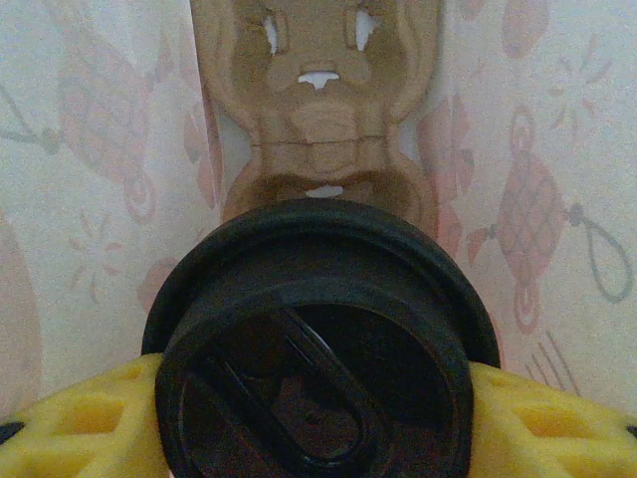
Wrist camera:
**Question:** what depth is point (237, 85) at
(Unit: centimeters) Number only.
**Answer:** 17.9

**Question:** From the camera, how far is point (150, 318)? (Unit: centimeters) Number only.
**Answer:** 8.9

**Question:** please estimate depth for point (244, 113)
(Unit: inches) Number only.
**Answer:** 7.2

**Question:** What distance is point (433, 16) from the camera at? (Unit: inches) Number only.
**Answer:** 6.8

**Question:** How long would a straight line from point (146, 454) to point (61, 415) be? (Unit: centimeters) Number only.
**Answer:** 1.7

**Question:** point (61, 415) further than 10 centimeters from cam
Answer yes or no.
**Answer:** no

